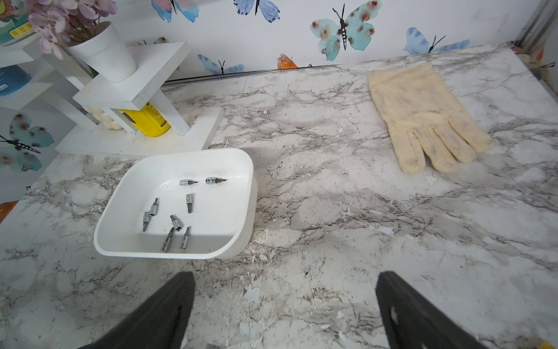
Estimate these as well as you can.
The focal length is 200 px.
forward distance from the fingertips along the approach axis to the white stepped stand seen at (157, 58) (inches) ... 12
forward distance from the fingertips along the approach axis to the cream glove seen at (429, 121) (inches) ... 11
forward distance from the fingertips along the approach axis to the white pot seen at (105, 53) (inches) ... 10
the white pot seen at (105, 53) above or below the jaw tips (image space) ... above
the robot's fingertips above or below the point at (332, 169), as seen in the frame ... below
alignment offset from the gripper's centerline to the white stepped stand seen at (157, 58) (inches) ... left by 8, then up by 4
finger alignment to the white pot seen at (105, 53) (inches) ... left by 10, then up by 4
